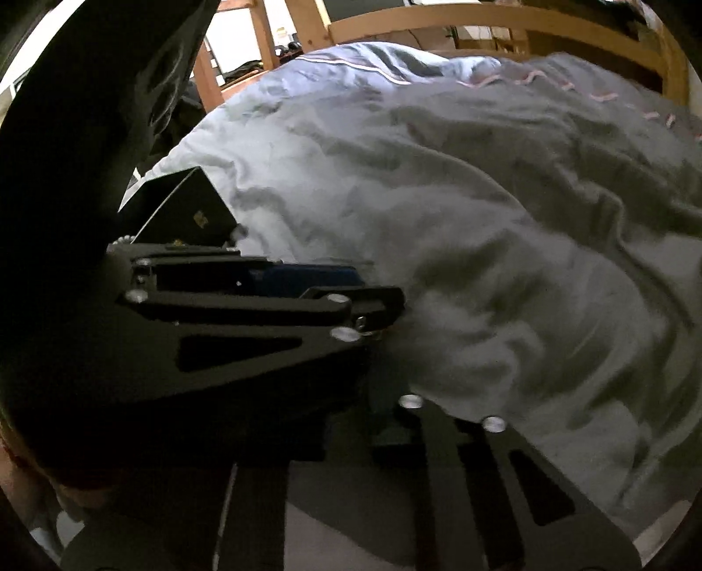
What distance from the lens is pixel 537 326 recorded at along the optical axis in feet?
0.317

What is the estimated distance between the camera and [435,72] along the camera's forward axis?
1.126 ft

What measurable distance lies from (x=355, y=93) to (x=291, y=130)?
141 mm

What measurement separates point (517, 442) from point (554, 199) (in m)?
0.141

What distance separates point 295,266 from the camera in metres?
0.123

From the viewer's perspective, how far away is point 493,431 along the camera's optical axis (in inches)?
2.61

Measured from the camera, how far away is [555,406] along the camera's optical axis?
0.253 feet

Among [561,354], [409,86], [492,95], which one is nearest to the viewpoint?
[561,354]

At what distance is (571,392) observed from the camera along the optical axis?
0.253 ft

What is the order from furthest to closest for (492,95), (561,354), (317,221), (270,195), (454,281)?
(492,95), (270,195), (317,221), (454,281), (561,354)

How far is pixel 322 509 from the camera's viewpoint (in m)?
0.077

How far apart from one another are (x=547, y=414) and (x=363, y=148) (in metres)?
0.216

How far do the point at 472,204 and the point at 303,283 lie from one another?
103 mm

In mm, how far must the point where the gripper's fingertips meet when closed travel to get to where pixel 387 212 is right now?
87

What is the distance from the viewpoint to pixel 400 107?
0.717 feet

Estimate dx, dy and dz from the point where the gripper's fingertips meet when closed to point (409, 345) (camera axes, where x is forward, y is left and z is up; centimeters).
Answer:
(-1.3, -2.5, 0.9)

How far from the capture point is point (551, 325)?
0.307ft

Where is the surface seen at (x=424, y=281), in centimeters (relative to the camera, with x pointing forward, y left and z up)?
(13.0, -3.6, 0.1)

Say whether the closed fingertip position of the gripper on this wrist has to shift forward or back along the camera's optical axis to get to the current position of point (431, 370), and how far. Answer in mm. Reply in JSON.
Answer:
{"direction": "back", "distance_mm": 23}

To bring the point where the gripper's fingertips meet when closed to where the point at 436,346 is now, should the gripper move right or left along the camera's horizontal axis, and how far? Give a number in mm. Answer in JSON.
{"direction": "right", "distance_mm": 36}

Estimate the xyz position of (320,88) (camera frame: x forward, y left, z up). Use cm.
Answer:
(33.8, 4.8, 30.1)

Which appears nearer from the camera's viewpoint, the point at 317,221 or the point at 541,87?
the point at 317,221

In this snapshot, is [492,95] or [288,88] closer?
[492,95]

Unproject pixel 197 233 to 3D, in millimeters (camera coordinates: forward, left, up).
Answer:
(185, 120, 39)

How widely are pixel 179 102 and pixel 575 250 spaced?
1.300m

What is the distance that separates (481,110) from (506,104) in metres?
0.048

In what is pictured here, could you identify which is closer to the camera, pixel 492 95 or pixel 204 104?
pixel 492 95
